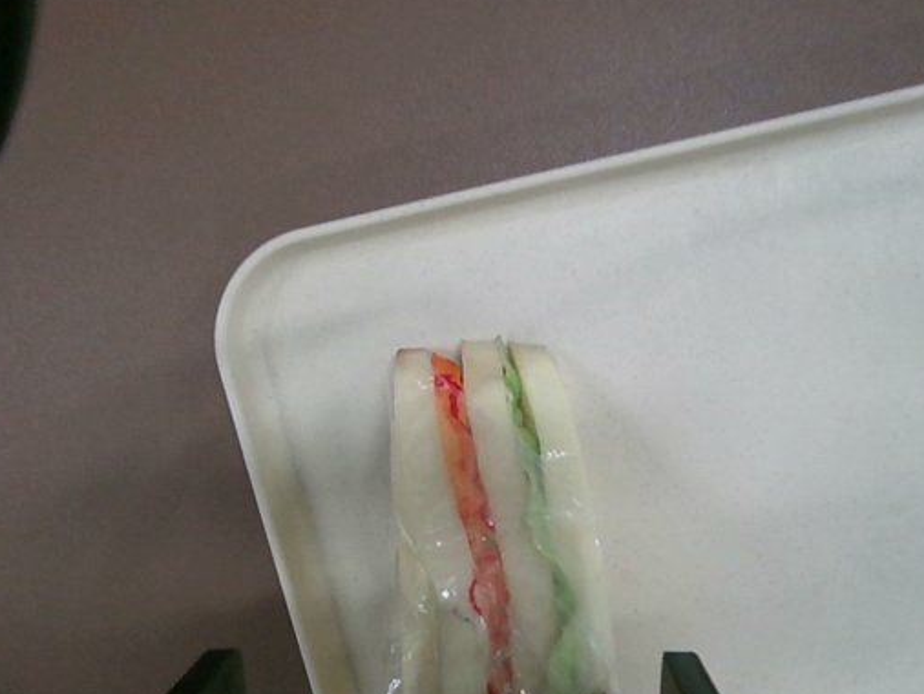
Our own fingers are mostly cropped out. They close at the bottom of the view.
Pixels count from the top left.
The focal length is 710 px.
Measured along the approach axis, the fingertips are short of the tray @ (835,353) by seven centimetres.
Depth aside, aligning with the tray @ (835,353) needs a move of eleven centimetres to the right and seven centimetres up.
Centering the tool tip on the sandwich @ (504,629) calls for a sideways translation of one centimetre to the right.
